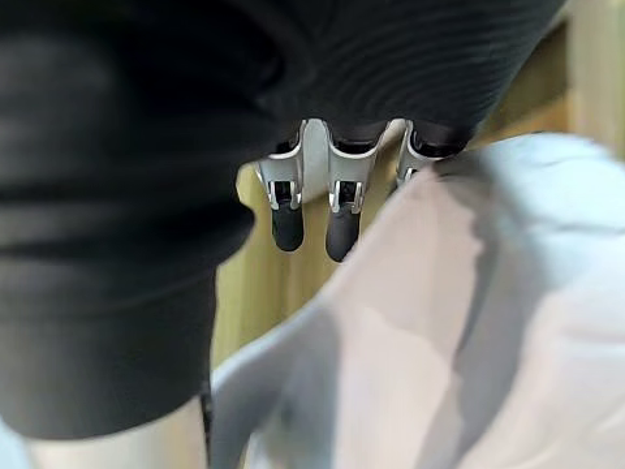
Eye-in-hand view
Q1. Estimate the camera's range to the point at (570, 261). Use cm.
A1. 9 cm.

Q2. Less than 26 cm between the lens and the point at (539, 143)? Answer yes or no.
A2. Yes.

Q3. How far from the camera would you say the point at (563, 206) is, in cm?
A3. 9 cm.

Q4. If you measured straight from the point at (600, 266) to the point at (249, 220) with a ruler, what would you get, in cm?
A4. 8 cm.

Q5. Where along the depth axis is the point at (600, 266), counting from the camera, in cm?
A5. 9 cm.

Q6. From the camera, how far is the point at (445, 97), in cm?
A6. 8 cm.

